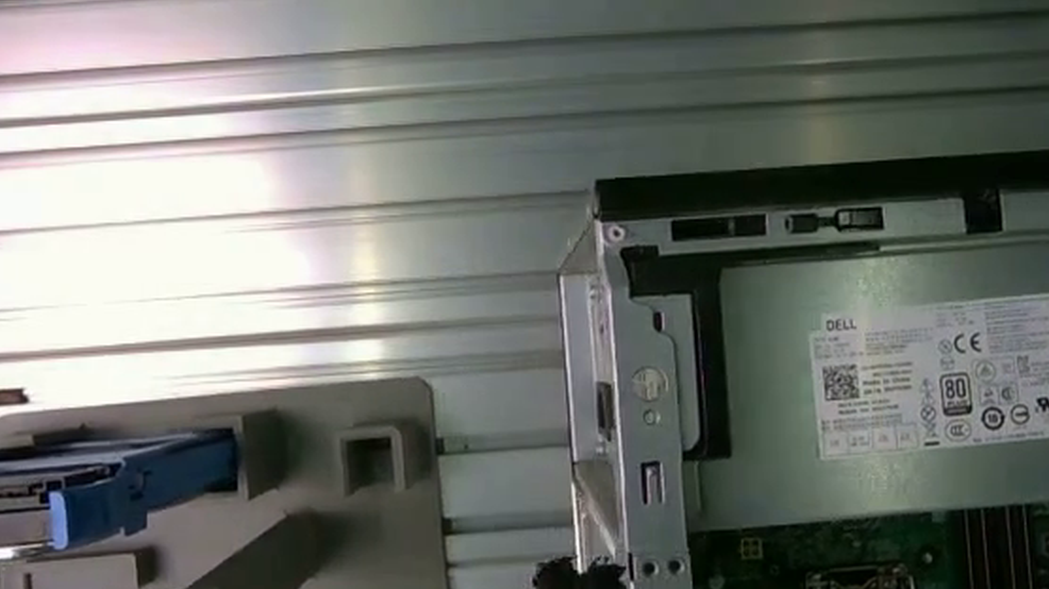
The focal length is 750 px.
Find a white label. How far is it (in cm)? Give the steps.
Position in the image: (959, 374)
Opposite edges: (936, 304), (949, 447)
Size in the image = √((949 − 936)² + (447 − 304)²) = 144 px
Real size ≈ 4.2 cm
Distance from the camera = focal length × real size ÷ size in the image = 750 × 4.2 ÷ 144 = 21.9 cm
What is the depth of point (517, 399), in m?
0.37
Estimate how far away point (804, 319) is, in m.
0.22
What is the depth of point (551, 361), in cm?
37.4
